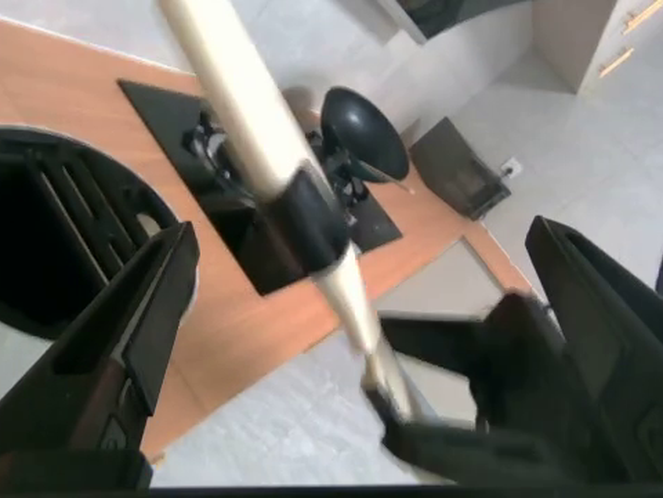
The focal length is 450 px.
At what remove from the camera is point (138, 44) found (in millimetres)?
694

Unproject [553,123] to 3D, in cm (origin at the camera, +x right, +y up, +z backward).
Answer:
(89.2, 50.3, -181.7)

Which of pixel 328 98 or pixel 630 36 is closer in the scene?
pixel 328 98

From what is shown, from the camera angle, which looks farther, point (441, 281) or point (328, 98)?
point (441, 281)

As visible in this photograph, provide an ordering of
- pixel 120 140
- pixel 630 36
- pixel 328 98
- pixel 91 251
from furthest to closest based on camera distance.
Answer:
pixel 630 36, pixel 328 98, pixel 120 140, pixel 91 251

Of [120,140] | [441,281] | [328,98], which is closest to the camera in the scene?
[120,140]

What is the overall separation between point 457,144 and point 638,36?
25.06 inches

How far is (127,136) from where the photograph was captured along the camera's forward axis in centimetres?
59.0

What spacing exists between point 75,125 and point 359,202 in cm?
62.6

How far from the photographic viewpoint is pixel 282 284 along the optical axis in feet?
2.184

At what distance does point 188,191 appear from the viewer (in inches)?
24.25

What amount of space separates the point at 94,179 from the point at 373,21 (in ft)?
2.971

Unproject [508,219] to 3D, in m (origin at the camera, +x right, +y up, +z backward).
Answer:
(0.756, 0.126, -1.926)

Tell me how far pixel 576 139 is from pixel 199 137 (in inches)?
63.87

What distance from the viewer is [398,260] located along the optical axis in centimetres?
105.0

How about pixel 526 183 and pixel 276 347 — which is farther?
pixel 526 183

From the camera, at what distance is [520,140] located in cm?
188.0

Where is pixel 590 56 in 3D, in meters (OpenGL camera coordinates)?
(0.777, 0.579, -1.352)

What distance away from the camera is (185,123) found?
693 millimetres

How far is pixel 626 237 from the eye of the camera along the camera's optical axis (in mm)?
1734

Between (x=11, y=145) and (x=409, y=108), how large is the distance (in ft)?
4.917

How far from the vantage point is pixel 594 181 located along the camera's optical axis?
1769 mm

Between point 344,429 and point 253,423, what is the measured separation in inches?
16.42
